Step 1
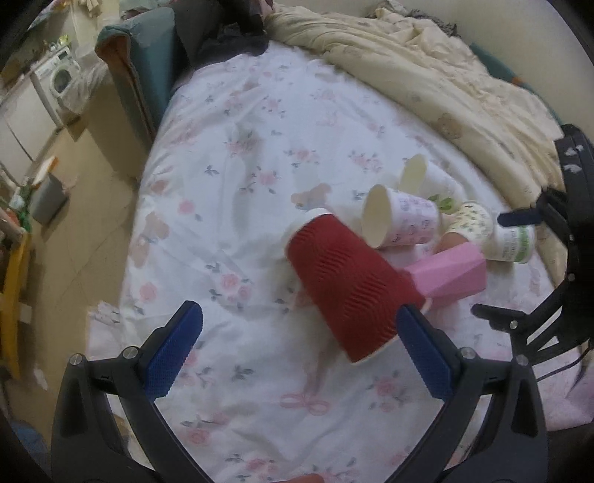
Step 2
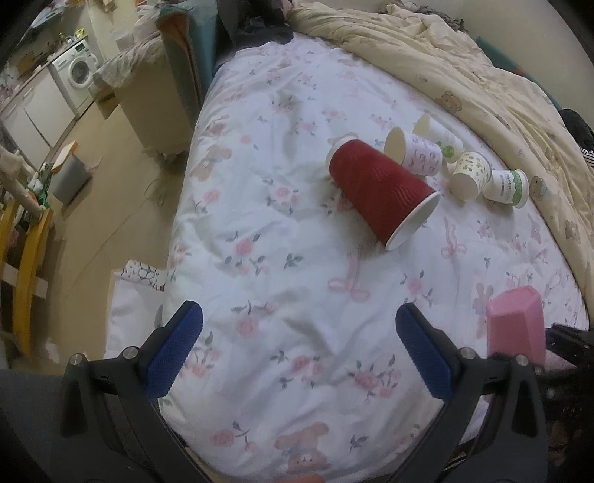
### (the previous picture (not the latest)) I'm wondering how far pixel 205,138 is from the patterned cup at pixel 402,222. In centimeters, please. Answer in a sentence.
I get 28.2cm.

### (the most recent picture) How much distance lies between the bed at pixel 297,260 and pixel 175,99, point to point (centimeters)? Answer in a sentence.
My estimate is 66.1cm.

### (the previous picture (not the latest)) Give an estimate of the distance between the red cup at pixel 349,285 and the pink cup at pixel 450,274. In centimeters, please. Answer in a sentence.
That's roughly 11.9cm.

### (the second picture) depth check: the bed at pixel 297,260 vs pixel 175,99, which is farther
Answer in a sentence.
The more distant is pixel 175,99.

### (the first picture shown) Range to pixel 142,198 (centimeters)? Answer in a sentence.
I'd say 24.6cm.

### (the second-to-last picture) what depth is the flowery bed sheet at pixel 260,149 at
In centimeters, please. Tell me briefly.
Roughly 30.0cm.

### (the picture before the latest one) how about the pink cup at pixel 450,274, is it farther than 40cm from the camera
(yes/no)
No.

